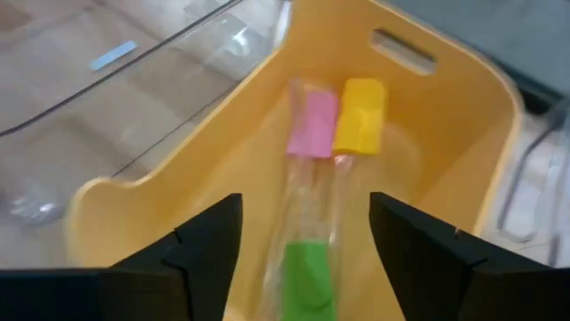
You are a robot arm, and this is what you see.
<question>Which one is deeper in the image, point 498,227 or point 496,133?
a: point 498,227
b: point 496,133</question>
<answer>a</answer>
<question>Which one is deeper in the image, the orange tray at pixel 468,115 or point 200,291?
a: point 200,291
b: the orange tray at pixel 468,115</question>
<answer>b</answer>
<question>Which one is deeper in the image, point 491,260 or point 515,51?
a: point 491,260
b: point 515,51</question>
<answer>b</answer>
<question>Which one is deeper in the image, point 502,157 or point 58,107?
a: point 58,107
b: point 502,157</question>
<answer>a</answer>
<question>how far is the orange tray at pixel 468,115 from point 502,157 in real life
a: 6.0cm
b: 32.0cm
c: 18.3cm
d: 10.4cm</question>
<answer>a</answer>
